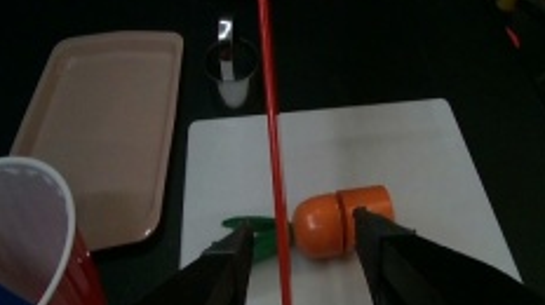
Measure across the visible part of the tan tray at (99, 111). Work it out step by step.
Actual span: about 14.4 cm
Edges: (23, 125), (167, 146)
Span in the image = sqrt((167 - 23)^2 + (146 - 125)^2) = 146 px
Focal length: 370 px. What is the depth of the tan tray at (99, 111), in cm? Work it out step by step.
Distance from the camera = focal length * actual span / span in the image = 370 * 14.4 / 146 = 36.5 cm
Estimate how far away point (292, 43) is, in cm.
43.6
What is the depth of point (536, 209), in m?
0.33
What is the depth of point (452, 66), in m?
0.42
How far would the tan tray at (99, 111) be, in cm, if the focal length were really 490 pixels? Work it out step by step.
Distance from the camera = focal length * actual span / span in the image = 490 * 14.4 / 146 = 48.3 cm
